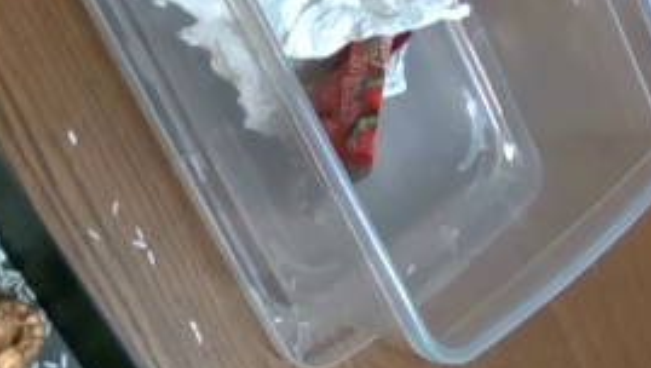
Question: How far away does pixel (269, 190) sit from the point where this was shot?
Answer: approx. 36.1cm

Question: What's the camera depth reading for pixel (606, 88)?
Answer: approx. 38.0cm

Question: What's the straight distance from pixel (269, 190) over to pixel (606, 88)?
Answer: approx. 15.9cm

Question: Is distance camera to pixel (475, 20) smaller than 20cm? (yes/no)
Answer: no

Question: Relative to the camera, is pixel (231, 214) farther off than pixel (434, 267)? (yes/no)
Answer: no

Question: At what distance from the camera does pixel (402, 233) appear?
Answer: approx. 40.4cm

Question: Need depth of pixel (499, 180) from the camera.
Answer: approx. 43.8cm

